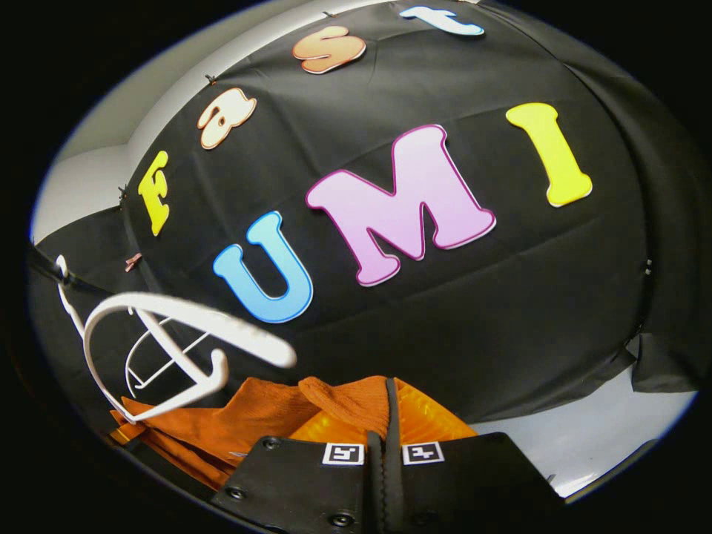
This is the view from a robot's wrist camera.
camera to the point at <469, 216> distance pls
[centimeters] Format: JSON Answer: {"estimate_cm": 44}
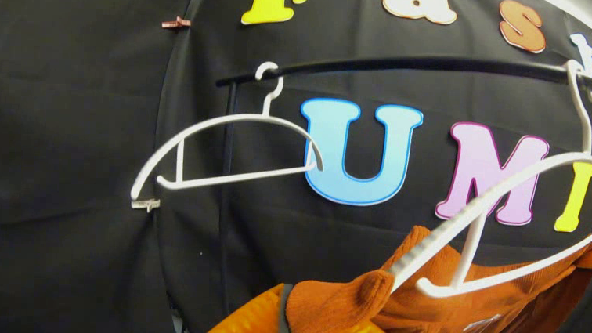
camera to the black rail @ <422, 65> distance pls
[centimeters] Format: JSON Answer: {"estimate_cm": 21}
